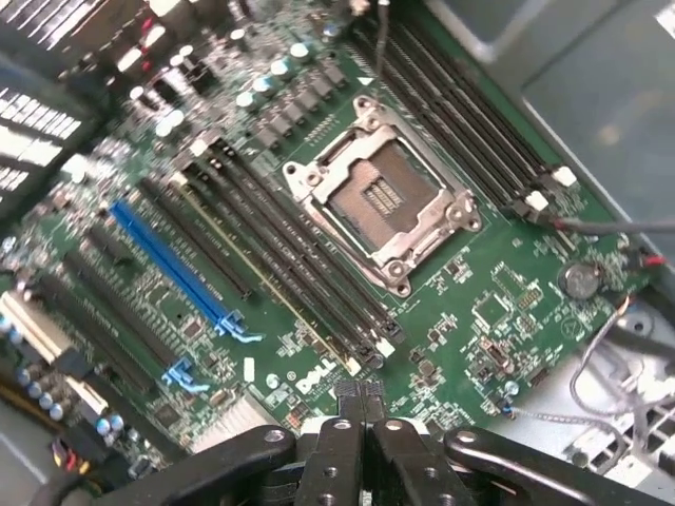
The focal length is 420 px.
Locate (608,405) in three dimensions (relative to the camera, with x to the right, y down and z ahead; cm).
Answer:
(17.3, 9.4, 26.1)

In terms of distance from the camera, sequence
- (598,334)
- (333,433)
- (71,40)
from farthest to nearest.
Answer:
(598,334) > (71,40) > (333,433)

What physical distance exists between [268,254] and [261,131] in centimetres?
7.1

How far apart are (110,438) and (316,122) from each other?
218mm

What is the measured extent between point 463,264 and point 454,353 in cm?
5.3

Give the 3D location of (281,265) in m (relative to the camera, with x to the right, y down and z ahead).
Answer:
(-0.032, 0.004, 0.240)

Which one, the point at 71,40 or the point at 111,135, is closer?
the point at 71,40

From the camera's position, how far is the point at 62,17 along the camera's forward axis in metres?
0.193

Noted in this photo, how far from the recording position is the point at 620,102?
183 mm

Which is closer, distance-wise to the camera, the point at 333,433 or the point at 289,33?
the point at 333,433

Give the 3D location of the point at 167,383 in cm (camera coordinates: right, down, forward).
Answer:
(-10.1, 7.5, 24.6)

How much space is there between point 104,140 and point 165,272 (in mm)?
85

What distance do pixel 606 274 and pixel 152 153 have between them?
0.277m

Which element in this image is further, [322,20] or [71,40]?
[322,20]

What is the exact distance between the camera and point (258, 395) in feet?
0.812

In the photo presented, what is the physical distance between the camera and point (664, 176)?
194 mm

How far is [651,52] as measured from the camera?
154 mm

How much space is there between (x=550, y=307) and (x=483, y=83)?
137 mm

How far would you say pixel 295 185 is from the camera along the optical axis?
0.787 feet

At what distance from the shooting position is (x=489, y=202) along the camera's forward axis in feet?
0.794

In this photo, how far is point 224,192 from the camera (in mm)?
239

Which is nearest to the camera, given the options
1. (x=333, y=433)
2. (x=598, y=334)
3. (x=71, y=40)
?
(x=333, y=433)

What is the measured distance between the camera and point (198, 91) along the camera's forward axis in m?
0.238
